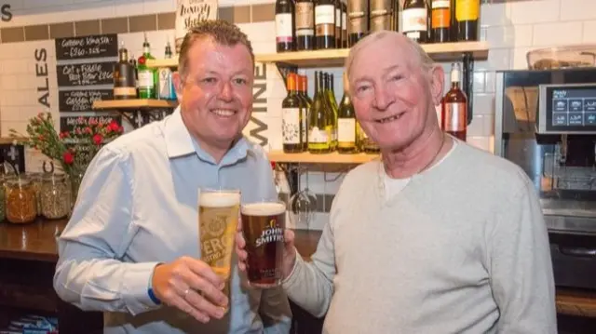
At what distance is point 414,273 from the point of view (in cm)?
123

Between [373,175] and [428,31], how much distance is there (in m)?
0.99

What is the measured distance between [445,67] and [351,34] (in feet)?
1.59

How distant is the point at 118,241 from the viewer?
139 cm

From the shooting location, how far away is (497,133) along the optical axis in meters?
1.83

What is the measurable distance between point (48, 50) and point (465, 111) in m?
2.52

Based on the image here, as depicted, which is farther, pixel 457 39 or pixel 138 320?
pixel 457 39

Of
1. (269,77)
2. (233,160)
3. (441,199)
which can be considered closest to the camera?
(441,199)

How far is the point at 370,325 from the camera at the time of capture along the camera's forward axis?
1.25 m

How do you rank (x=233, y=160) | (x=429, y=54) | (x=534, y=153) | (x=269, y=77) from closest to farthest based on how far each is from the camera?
(x=233, y=160)
(x=534, y=153)
(x=429, y=54)
(x=269, y=77)

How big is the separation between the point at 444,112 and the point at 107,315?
1.44m

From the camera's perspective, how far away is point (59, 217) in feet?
9.50

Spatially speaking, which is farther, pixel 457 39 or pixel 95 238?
pixel 457 39

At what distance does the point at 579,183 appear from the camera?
188 cm

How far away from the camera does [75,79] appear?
323 centimetres

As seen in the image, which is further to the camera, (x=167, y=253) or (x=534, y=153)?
(x=534, y=153)

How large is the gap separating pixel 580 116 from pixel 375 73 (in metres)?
0.76

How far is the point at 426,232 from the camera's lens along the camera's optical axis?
48.9 inches

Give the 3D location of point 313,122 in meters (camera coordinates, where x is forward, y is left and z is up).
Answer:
(2.54, -0.07, 0.21)

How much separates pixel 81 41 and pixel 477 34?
7.47 feet

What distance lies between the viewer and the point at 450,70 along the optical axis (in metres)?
2.45

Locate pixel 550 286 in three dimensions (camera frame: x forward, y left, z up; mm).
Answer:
(1162, -546, -257)

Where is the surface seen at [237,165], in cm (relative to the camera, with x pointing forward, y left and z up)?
(160, 18, 1)
